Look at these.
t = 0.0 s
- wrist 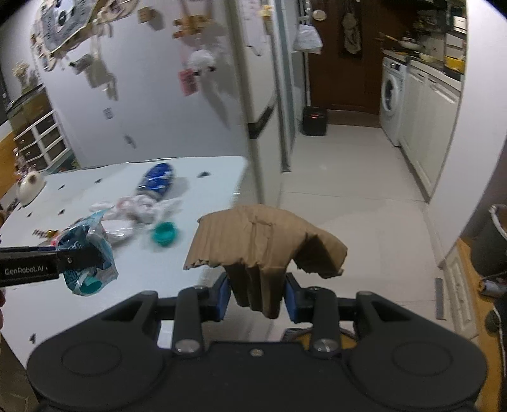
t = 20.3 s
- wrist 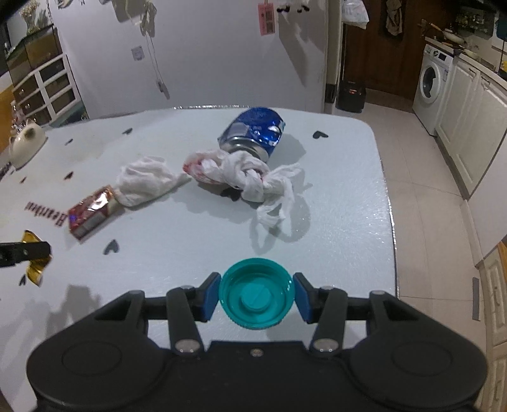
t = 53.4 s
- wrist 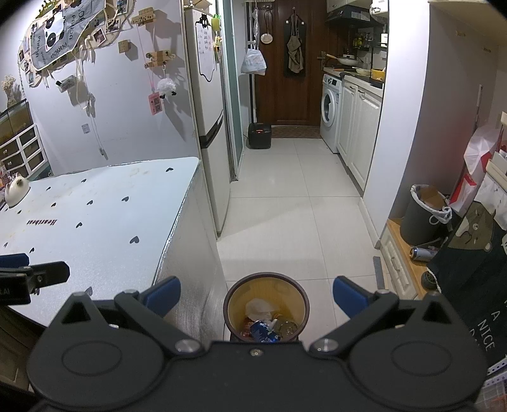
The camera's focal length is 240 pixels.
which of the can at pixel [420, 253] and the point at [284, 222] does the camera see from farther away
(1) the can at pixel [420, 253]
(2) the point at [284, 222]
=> (2)
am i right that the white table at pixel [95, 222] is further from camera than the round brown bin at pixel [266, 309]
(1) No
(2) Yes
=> (1)
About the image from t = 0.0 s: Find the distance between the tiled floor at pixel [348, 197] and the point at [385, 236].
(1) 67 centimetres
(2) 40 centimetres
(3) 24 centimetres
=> (2)
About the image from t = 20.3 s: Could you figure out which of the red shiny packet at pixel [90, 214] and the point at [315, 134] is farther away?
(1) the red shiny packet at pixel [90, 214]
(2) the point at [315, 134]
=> (2)
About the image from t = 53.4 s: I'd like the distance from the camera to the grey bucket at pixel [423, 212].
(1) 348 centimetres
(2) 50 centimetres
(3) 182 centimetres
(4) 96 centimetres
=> (4)
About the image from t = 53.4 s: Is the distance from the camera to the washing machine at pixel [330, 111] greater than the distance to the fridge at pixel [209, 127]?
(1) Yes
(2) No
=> (1)
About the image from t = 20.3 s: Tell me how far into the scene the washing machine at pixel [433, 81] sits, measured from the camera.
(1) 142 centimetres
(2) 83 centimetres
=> (1)
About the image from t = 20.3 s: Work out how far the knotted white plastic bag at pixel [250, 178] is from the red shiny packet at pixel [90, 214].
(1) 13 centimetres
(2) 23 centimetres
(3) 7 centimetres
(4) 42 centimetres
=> (2)
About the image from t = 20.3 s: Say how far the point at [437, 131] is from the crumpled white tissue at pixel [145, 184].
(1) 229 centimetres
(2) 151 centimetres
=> (1)
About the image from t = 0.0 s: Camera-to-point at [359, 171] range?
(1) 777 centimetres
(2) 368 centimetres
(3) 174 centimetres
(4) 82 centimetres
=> (3)
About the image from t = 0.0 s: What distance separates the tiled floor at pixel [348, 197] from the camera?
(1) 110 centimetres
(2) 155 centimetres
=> (2)
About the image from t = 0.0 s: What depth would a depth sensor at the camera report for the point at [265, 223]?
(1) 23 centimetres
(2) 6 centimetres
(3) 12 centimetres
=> (3)
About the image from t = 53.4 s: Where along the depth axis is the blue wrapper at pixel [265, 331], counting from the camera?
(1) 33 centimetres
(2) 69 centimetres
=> (2)
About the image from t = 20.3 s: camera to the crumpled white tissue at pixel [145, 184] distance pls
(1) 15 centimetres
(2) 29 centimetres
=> (2)
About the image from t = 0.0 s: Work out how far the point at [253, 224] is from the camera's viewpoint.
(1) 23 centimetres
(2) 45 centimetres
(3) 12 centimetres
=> (3)
